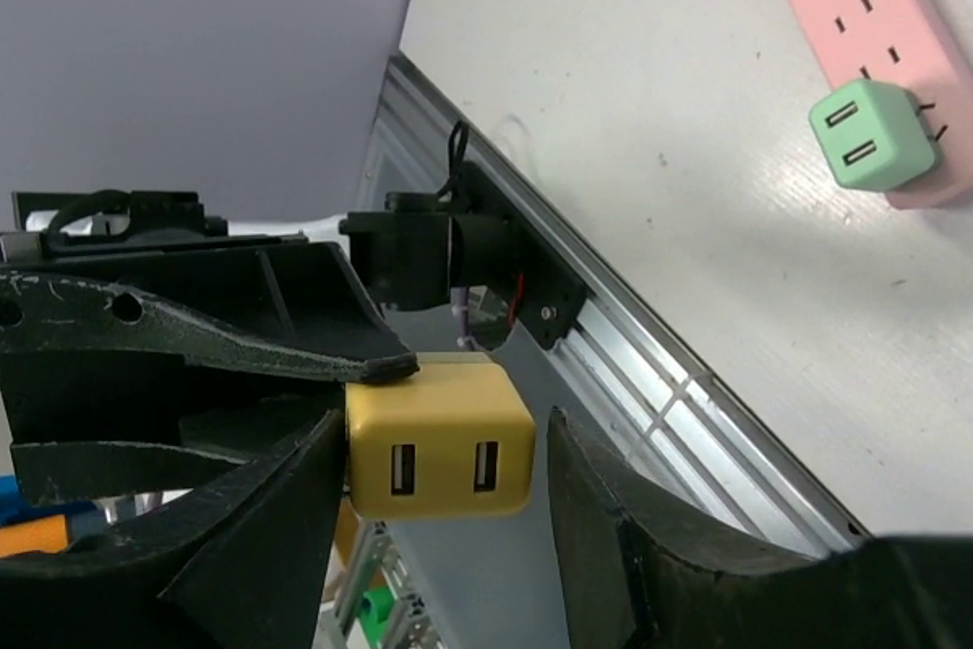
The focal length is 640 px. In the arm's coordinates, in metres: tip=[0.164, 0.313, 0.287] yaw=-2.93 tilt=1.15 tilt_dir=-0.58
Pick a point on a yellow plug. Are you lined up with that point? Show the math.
Yellow plug: at (441, 438)
Spot straight below the gripper: (961, 326)
Offset right in the image ≈ 0.012 m, after correcting for the viewing angle (in raw pixels, the point is left of the landing spot)
Offset up in the image ≈ 0.000 m
Image right, in the arm's axes = (cos(yaw), sin(yaw)) = (cos(-2.93), sin(-2.93)) = (-0.978, -0.210)
Image up, in the arm's axes = (-sin(yaw), cos(yaw)) = (0.210, -0.978)
Move = offset right * image right + offset up * image up = 0.012 * (-0.978, -0.210) + 0.000 * (0.210, -0.978) = (-0.012, -0.003) m
Goal = tip + move = (0.164, 0.313) + (-0.012, -0.003) = (0.152, 0.310) m
Distance to move = sqrt((-0.012)^2 + (-0.003)^2) = 0.012 m
Lined up (within 0.02 m)? 0.012 < 0.02, so yes
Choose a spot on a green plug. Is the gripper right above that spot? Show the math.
Green plug: at (870, 130)
Spot straight below the gripper: (961, 326)
Offset right in the image ≈ -0.013 m
Offset up in the image ≈ 0.084 m
Image right, in the arm's axes = (cos(yaw), sin(yaw)) = (cos(-2.93), sin(-2.93)) = (-0.978, -0.210)
Image up, in the arm's axes = (-sin(yaw), cos(yaw)) = (0.210, -0.978)
Move = offset right * image right + offset up * image up = -0.013 * (-0.978, -0.210) + 0.084 * (0.210, -0.978) = (0.030, -0.079) m
Goal = tip + move = (0.164, 0.313) + (0.030, -0.079) = (0.194, 0.234) m
Distance to move = sqrt(0.030^2 + (-0.079)^2) = 0.085 m
Lined up (within 0.02 m)? 0.085 >= 0.02, so no
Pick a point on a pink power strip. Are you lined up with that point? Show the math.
Pink power strip: at (870, 20)
Spot straight below the gripper: (961, 326)
Offset right in the image ≈ -0.039 m
Offset up in the image ≈ 0.138 m
Image right, in the arm's axes = (cos(yaw), sin(yaw)) = (cos(-2.93), sin(-2.93)) = (-0.978, -0.210)
Image up, in the arm's axes = (-sin(yaw), cos(yaw)) = (0.210, -0.978)
Move = offset right * image right + offset up * image up = -0.039 * (-0.978, -0.210) + 0.138 * (0.210, -0.978) = (0.067, -0.127) m
Goal = tip + move = (0.164, 0.313) + (0.067, -0.127) = (0.231, 0.186) m
Distance to move = sqrt(0.067^2 + (-0.127)^2) = 0.144 m
Lined up (within 0.02 m)? 0.144 >= 0.02, so no
